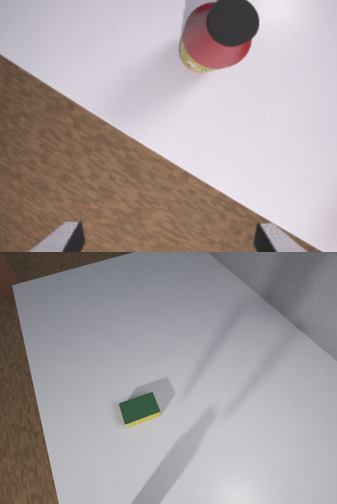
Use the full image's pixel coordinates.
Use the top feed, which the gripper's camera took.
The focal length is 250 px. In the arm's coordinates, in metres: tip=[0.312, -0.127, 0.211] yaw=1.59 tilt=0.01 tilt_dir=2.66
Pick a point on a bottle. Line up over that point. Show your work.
Bottle: pixel (224, 27)
Where the gripper would land: (169, 137)
Offset right in the image ≈ 0.031 m
Offset up in the image ≈ 0.100 m
Image right, in the arm's axes = (cos(yaw), sin(yaw)) = (cos(1.59), sin(1.59)) = (-0.019, 1.000)
Image up, in the arm's axes = (-sin(yaw), cos(yaw)) = (-1.000, -0.019)
Move = offset right × image right + offset up × image up = 0.031 × (-0.019, 1.000) + 0.100 × (-1.000, -0.019) = (-0.101, 0.029) m
Target = tip + move = (0.312, -0.127) + (-0.101, 0.029) = (0.211, -0.098) m
Length of the move = √((-0.101)² + 0.029²) = 0.105 m
Lined up before the move (within 0.02 m)? 0.105 ≥ 0.02, so no
